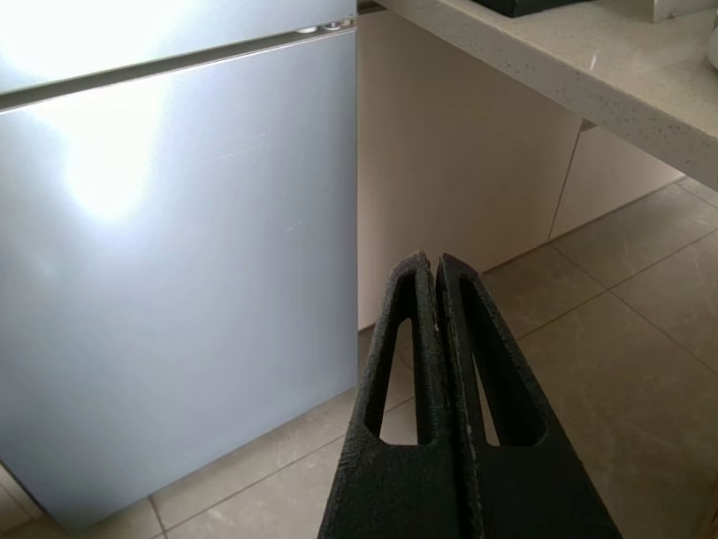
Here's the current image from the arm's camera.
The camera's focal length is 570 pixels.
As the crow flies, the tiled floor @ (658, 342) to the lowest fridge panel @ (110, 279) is 1291 mm.
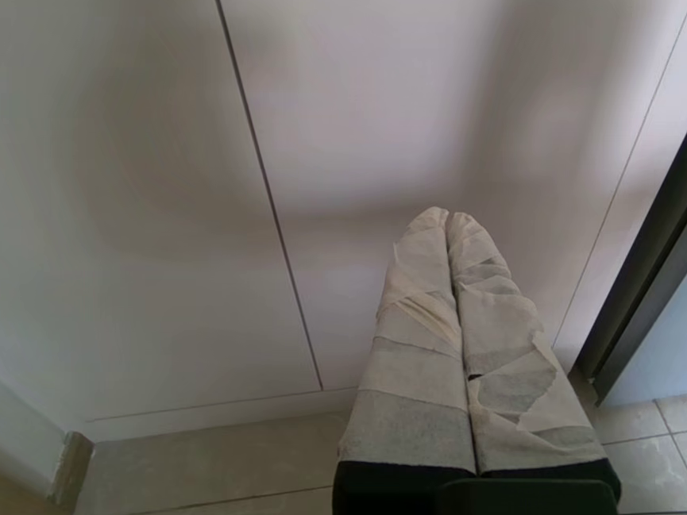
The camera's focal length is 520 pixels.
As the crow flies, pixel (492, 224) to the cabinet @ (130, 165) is 464 mm.
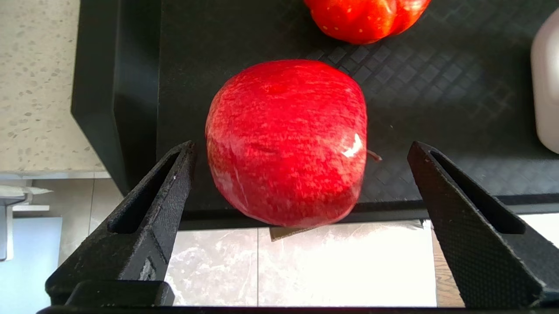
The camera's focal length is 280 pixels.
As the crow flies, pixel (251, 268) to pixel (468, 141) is 962 mm.
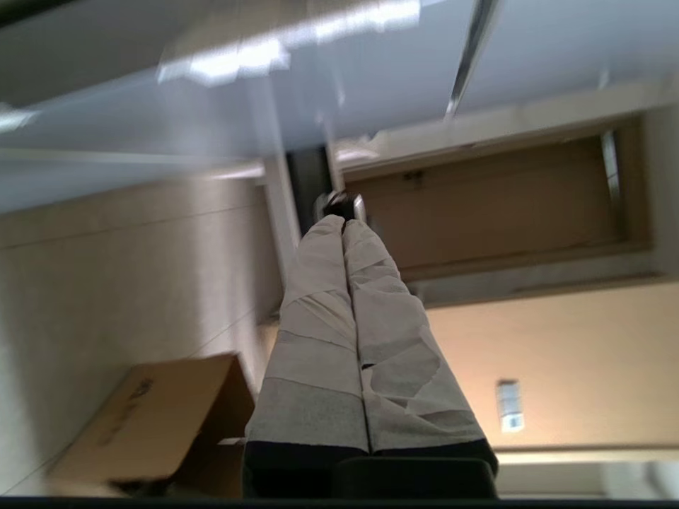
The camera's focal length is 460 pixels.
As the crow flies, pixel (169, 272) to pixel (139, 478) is 933 mm.
